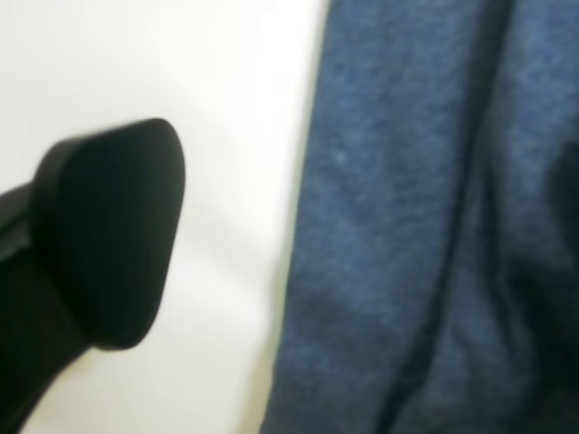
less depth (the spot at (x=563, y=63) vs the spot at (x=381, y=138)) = the spot at (x=563, y=63)
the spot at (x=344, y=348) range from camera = 5.5 inches
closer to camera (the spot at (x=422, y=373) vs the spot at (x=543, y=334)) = the spot at (x=543, y=334)
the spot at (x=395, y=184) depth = 5.5 inches
